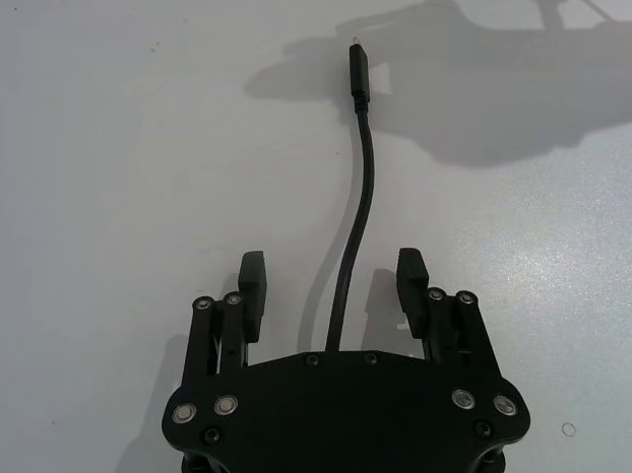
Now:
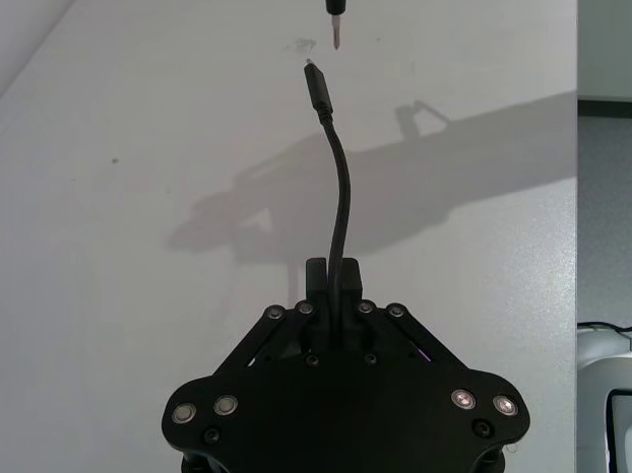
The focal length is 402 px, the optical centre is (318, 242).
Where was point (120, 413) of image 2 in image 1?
[67, 313]
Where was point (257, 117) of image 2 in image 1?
out of view
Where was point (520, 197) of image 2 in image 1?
[612, 135]
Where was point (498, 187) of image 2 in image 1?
[587, 119]
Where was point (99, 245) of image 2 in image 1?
[62, 98]
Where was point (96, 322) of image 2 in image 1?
[47, 195]
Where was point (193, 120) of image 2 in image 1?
out of view
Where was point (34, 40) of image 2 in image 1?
out of view
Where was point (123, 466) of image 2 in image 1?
[64, 378]
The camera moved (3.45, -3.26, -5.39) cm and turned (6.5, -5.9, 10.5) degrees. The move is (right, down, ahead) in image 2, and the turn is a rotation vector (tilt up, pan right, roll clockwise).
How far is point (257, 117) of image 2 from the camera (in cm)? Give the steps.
Match in image 1: out of view, so can't triangulate
Estimated depth ≈ 33.5 cm
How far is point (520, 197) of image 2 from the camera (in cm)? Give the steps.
Match in image 1: (612, 135)
Lens distortion: small
With the camera's turn undone = (612, 135) rotated by (-6.5, 5.9, -10.5) degrees = (647, 118)
Shift in x = 647 − 520 = 127 px
Pixels from centre = 647 − 318 = 329 px
Depth = (focal length × move right − pixels from centre × move ahead) ÷ shift = (402 × 3.45 − 329 × (-5.39)) ÷ 127 = (1386.9 − (-1773.31)) ÷ 127 = 3160.21 ÷ 127 = 24.9 cm
